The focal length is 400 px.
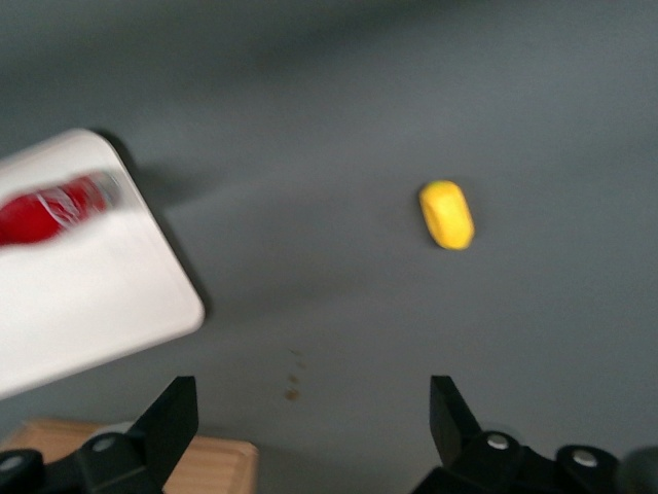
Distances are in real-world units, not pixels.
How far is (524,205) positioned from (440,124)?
14.2cm

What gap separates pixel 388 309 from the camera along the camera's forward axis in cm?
51.4

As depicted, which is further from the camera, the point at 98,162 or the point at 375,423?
the point at 375,423

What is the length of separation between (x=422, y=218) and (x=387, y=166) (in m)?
0.08

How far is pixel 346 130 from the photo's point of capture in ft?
1.43

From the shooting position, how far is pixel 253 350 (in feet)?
1.76

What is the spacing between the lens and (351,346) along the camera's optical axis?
534 millimetres

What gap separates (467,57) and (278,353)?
424 mm

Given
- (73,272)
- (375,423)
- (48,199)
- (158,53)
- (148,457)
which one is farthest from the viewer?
(375,423)

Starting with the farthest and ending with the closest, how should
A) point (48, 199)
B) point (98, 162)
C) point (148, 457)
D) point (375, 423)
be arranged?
point (375, 423) → point (98, 162) → point (48, 199) → point (148, 457)

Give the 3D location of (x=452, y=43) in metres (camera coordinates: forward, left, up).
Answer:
(0.405, -0.122, 0.210)

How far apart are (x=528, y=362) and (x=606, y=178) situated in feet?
0.85

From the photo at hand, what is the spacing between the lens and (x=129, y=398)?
56.5 centimetres

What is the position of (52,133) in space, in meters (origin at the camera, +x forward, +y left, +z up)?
(0.435, 0.312, 0.127)

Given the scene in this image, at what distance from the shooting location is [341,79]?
0.42 m

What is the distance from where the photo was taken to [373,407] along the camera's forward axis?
0.57 meters

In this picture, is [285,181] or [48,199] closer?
[48,199]

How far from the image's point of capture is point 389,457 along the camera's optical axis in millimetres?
604

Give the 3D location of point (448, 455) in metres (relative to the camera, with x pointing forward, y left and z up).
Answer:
(0.112, -0.033, -0.059)

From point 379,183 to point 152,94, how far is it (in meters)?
0.27

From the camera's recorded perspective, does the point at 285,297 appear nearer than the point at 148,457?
No

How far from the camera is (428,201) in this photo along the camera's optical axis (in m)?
0.43

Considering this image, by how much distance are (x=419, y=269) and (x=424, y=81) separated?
0.22 meters
